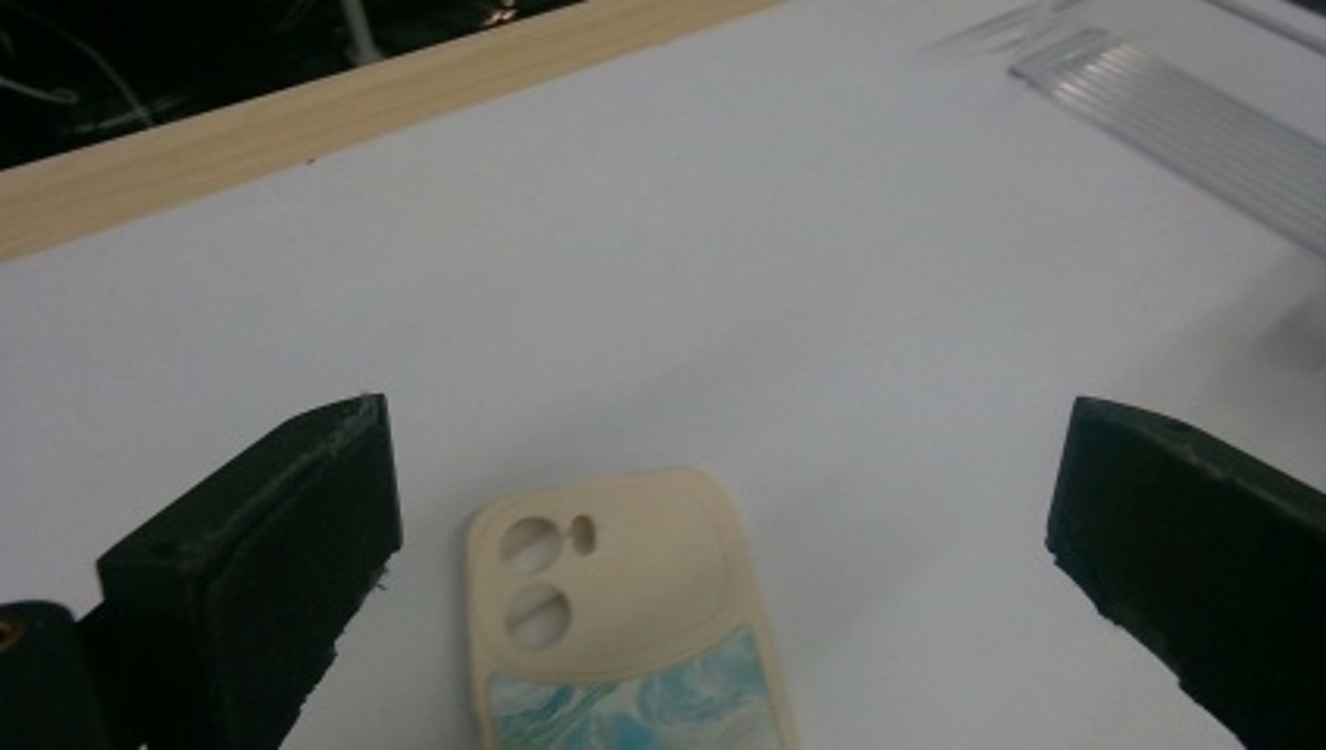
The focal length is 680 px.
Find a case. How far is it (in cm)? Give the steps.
Location: (627, 610)
Edges: (466, 625), (760, 607)
Size in the image = √((760 − 466)² + (625 − 607)²) = 295 px
True size ≈ 8.3 cm
Depth = focal length × true size ÷ size in the image = 680 × 8.3 ÷ 295 = 19.1 cm
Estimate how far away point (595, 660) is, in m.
0.184
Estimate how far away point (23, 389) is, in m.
0.235
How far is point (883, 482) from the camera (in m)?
0.235
